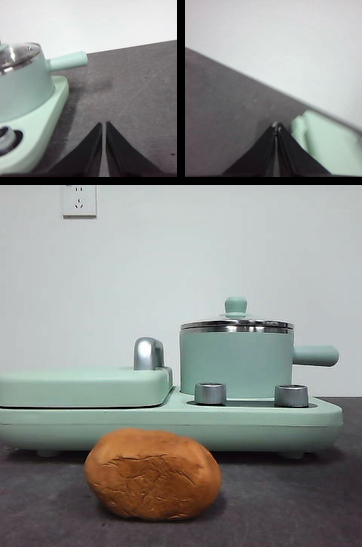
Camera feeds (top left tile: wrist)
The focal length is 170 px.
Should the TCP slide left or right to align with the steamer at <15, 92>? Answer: left
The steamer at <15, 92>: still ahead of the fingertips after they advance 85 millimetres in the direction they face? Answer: Yep
